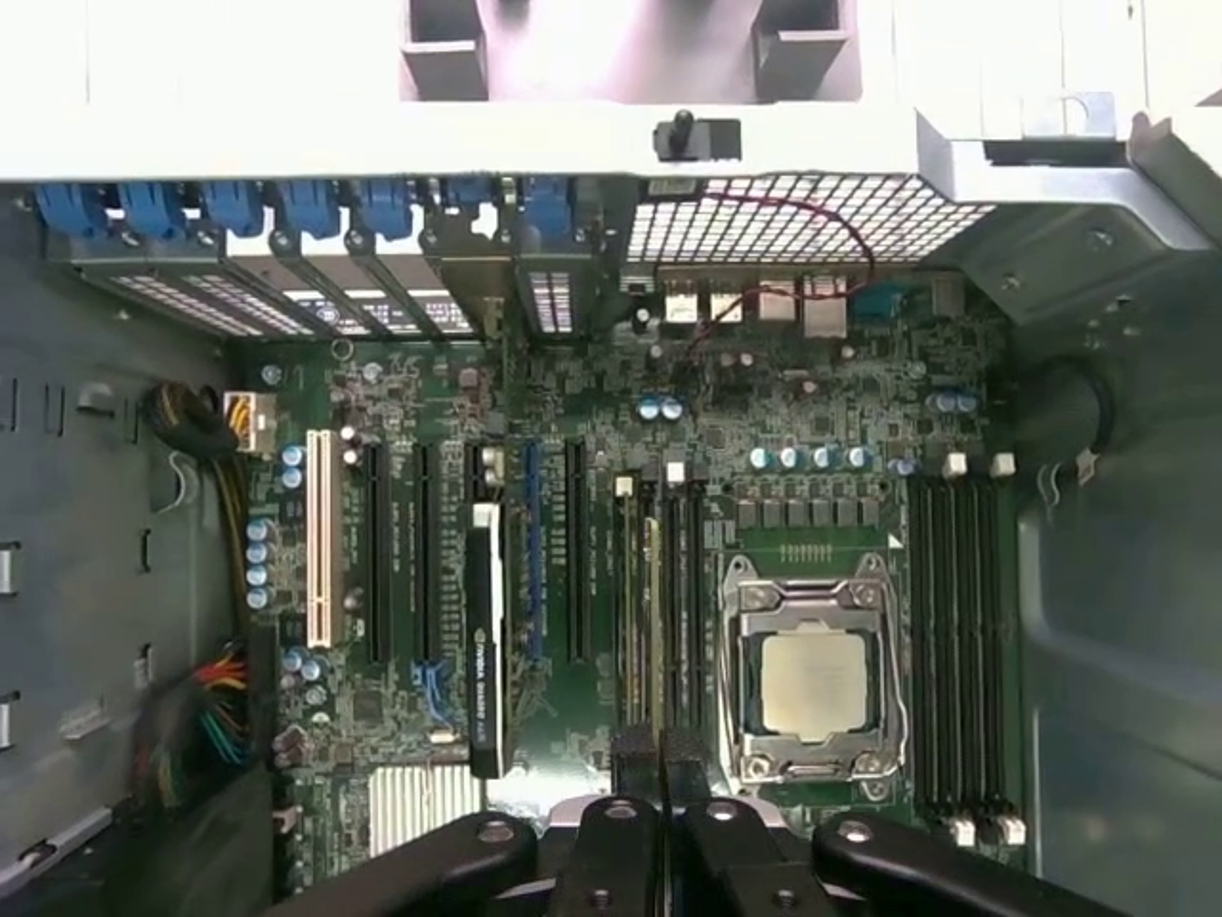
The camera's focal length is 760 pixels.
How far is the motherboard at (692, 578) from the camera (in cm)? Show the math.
Actual size ≈ 31.5 cm
Endpoints: (251, 593), (1013, 568)
Size in the image = sqrt((1013 - 251)^2 + (593 - 568)^2) = 762 px
Depth = focal length * actual size / size in the image = 760 * 31.5 / 762 = 31.4 cm
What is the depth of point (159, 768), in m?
0.237
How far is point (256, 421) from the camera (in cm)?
29.0
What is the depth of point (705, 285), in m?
0.301
